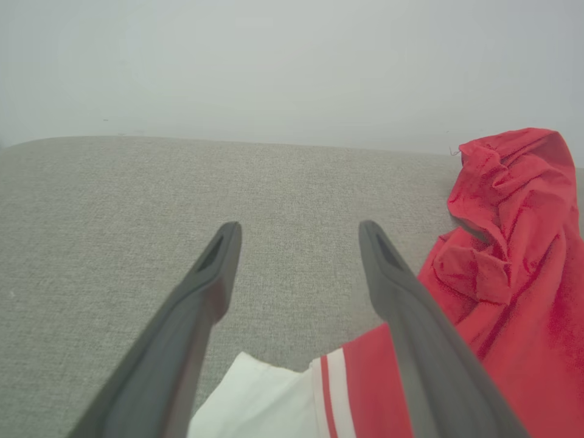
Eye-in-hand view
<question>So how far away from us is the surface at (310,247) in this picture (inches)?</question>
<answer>The depth is 9.6 in.</answer>
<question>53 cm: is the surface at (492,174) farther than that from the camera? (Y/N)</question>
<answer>N</answer>
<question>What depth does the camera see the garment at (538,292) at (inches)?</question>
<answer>6.8 in from the camera.</answer>
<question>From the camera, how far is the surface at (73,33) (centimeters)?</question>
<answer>I'd say 48.8 cm.</answer>
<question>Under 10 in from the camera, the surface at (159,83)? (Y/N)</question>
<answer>N</answer>
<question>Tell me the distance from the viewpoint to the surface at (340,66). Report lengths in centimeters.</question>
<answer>Close to 50.4 cm.</answer>
